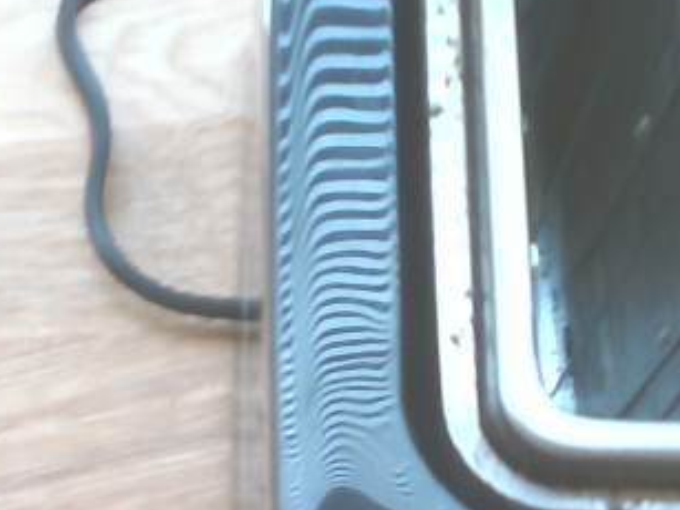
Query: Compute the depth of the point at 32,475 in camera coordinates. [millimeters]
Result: 279 millimeters
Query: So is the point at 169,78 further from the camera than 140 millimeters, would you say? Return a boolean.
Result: True
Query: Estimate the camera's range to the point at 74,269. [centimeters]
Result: 30.2 centimeters
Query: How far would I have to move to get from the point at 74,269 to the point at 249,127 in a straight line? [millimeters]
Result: 56 millimeters
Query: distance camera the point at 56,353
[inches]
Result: 11.5 inches
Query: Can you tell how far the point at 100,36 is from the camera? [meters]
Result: 0.331 meters
